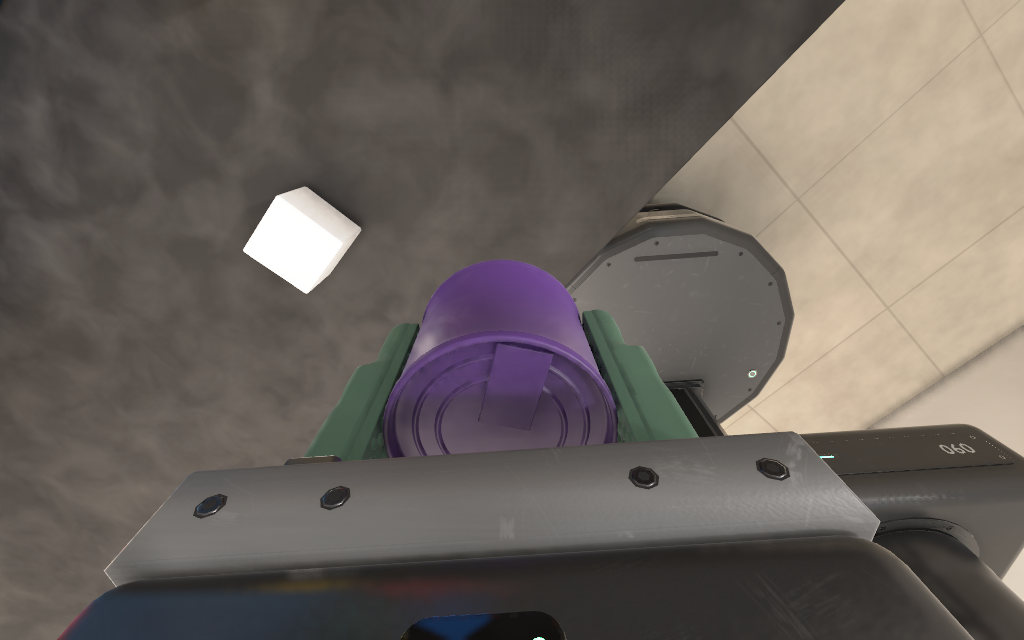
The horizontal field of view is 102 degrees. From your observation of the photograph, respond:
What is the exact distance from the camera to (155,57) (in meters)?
0.277

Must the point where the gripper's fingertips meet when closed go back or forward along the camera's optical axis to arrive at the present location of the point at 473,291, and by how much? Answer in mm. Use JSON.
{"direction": "back", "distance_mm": 37}

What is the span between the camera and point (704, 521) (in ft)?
0.197

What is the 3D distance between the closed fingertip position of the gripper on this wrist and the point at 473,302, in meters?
0.047

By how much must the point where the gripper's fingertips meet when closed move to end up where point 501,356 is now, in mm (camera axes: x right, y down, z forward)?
(1, 1, -63)

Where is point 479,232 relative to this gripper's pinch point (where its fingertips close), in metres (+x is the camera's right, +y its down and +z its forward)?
(-0.022, -0.077, 0.167)

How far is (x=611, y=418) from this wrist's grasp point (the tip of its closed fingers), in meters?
0.066

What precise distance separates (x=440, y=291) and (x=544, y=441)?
65 millimetres

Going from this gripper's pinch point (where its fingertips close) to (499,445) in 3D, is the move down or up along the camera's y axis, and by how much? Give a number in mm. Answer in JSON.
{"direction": "down", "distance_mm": 27}

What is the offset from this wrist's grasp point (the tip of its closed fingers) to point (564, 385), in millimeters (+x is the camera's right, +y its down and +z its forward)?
(17, 9, -56)

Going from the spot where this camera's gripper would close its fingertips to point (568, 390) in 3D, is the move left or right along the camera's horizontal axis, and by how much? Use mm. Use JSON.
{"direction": "right", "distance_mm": 18}

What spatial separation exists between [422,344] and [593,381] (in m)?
0.046

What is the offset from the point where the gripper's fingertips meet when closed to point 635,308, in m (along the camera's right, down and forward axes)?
(0.262, -0.032, 0.714)

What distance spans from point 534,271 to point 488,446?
0.063m

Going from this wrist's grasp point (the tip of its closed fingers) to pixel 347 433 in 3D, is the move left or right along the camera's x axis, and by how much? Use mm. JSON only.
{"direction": "left", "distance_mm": 36}

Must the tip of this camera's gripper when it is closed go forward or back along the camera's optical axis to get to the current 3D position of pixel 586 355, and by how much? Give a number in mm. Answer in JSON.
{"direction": "back", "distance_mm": 53}

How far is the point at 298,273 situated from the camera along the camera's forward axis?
296 mm

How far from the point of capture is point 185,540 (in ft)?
0.208

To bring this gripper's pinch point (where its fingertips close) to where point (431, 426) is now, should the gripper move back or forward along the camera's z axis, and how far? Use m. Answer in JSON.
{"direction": "back", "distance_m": 0.052}

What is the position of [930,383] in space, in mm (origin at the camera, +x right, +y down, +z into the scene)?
(1276, 194, 1280)
